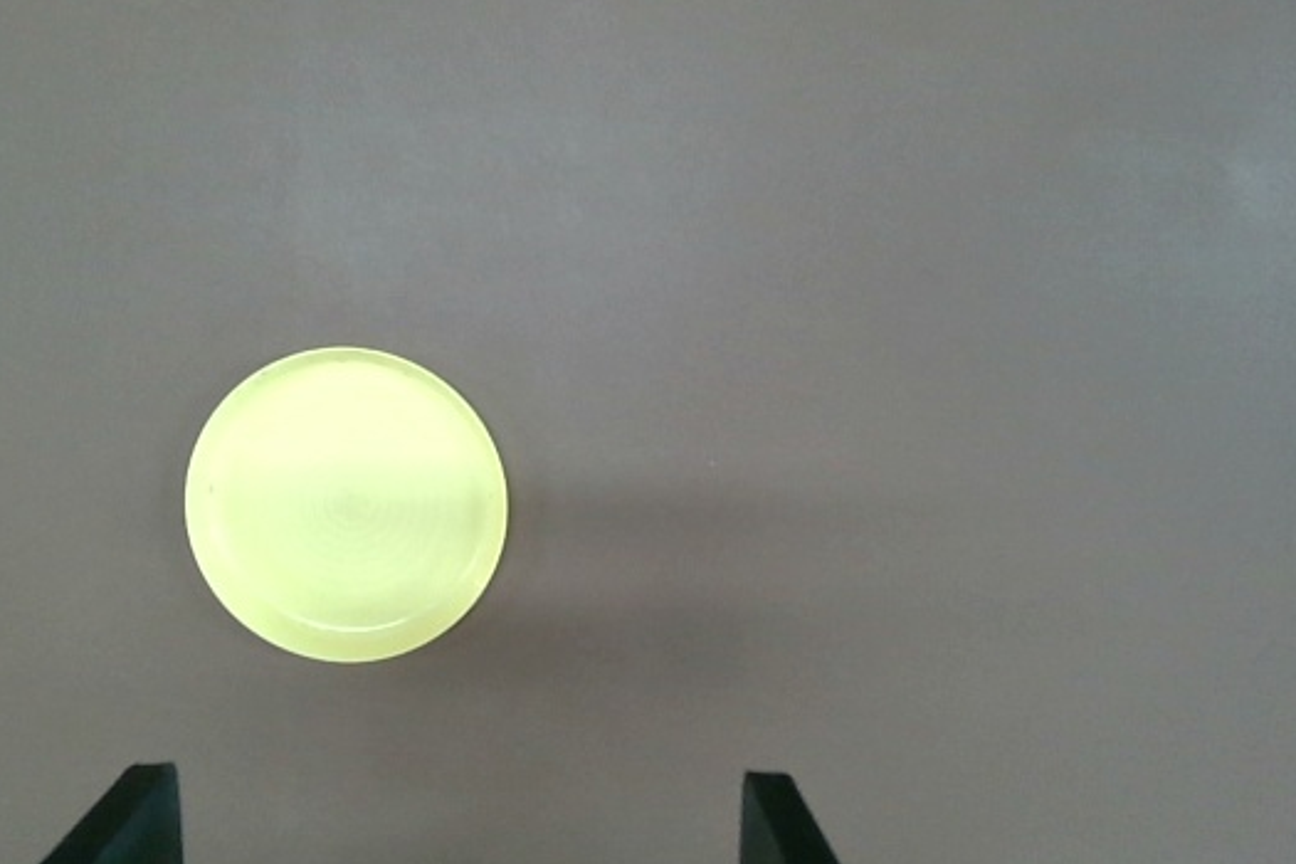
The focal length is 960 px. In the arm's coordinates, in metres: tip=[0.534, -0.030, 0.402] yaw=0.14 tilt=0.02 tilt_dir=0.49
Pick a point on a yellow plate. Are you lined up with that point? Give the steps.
Yellow plate: pixel (346, 502)
Spot straight below the gripper: (494, 471)
Gap right in the picture: about -0.086 m
Gap up in the picture: about -0.018 m
Picture right, in the arm's axes = (cos(yaw), sin(yaw)) = (cos(0.14), sin(0.14)) = (0.990, 0.140)
Picture up, in the arm's axes = (-sin(yaw), cos(yaw)) = (-0.140, 0.990)
Move = gap right * picture right + gap up * picture up = -0.086 * (0.990, 0.140) + (-0.018) * (-0.140, 0.990) = (-0.083, -0.030) m
Target = tip + move = (0.534, -0.030) + (-0.083, -0.030) = (0.451, -0.060) m
Length of the move = sqrt((-0.083)^2 + (-0.030)^2) = 0.088 m
Lined up (within 0.02 m)? 0.088 >= 0.02, so no
